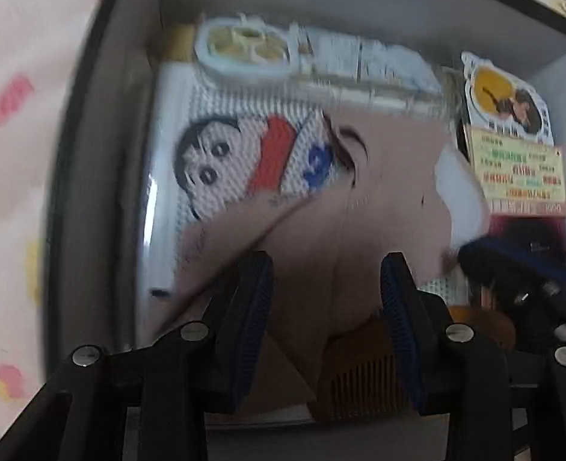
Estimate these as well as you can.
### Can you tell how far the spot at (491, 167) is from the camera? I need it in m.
0.189 m

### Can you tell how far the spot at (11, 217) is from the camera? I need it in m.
0.158 m

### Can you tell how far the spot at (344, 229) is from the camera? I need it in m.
0.144 m

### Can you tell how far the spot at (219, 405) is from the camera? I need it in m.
0.074 m

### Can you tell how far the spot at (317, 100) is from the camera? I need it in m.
0.165 m

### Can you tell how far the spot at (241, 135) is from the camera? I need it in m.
0.157 m

